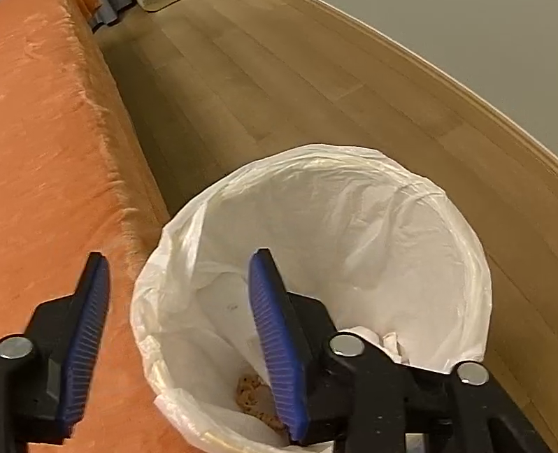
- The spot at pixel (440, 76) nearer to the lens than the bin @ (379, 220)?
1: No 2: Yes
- 1
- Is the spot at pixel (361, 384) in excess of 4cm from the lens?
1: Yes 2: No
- 1
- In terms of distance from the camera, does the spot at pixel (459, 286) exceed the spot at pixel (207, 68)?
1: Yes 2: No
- 2
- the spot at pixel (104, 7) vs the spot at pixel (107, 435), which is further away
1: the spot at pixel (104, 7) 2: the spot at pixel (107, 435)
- 1
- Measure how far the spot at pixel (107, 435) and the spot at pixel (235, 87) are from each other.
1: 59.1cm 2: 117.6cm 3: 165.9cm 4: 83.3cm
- 2
